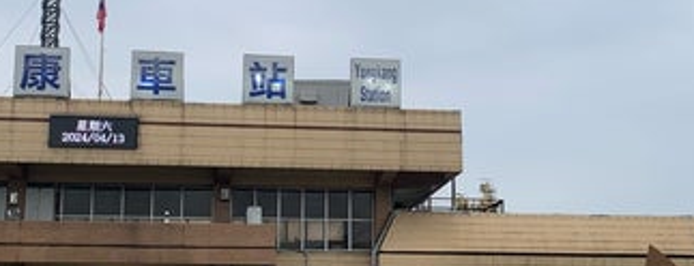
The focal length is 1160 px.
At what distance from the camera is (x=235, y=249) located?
72.5ft

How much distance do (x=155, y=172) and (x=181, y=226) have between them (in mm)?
1916

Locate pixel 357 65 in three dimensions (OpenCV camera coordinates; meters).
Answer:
(0.23, -1.41, 24.17)

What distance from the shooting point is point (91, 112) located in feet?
74.9

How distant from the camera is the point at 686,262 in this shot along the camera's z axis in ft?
77.5

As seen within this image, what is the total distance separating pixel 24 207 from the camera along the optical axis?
23717mm

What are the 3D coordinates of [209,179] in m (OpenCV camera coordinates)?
(-2.85, 0.96, 23.99)

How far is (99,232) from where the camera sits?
22061 millimetres

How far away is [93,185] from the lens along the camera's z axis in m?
24.0

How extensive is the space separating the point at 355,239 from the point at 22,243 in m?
6.72

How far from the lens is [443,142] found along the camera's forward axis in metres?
23.3

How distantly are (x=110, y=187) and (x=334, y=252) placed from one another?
15.8 feet

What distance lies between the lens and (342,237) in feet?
79.3

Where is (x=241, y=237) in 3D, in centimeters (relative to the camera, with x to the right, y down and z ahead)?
(-202, 200, 2215)

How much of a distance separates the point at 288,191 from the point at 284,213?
46cm

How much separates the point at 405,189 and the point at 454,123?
2696 mm

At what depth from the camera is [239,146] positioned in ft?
75.5

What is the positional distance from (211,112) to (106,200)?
302 centimetres
